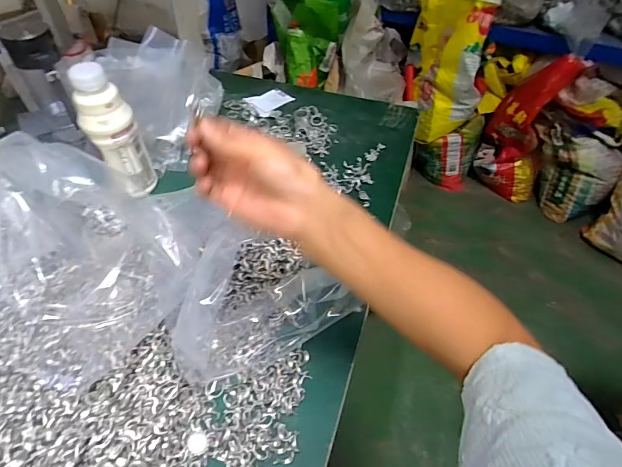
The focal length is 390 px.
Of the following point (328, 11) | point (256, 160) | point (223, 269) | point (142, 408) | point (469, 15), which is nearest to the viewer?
point (256, 160)

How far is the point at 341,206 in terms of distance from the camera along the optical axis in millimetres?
281

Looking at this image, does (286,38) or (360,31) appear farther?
(286,38)

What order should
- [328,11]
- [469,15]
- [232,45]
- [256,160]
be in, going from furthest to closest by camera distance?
[232,45] → [328,11] → [469,15] → [256,160]

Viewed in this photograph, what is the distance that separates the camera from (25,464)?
1.092 feet

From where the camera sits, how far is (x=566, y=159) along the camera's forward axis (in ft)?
4.956

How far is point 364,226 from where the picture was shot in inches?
11.48

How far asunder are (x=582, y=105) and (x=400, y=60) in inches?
29.42

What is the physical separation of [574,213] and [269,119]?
146.4 cm

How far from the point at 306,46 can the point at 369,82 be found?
11.36 inches

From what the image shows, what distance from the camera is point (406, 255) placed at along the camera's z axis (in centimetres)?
30.6

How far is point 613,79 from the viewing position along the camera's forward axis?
1490 millimetres

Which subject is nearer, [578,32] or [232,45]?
[578,32]

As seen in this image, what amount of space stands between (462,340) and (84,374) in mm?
363

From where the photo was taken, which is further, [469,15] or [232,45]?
[232,45]

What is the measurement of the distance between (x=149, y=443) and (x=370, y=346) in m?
0.795

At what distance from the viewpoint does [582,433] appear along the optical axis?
8.92 inches

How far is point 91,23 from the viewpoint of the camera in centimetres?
204.6

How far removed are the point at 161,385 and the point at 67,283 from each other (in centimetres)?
16.9

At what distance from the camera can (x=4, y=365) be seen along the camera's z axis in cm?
38.3

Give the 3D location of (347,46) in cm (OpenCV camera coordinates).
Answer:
(13.5, -70.3, 146.4)

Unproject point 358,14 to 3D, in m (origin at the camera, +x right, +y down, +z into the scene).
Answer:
(0.173, -0.789, 1.404)

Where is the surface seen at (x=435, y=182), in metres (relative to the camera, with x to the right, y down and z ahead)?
(0.551, -0.228, 1.731)
